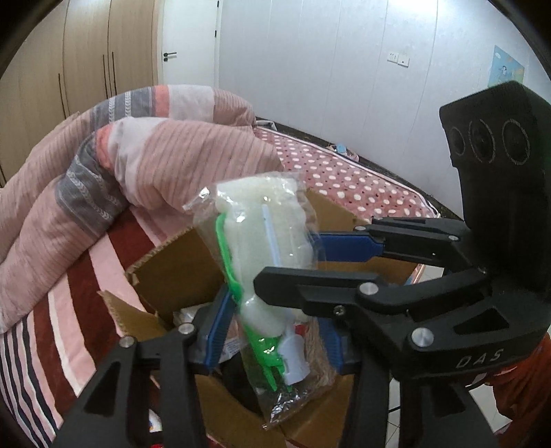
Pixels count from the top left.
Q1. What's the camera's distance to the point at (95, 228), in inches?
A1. 12.6

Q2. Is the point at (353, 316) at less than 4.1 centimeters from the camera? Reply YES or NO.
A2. NO

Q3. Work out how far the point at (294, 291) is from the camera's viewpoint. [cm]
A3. 8.6

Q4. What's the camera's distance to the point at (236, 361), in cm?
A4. 16.6

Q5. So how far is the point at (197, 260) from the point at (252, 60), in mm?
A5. 2562

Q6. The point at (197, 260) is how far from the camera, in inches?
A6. 6.2

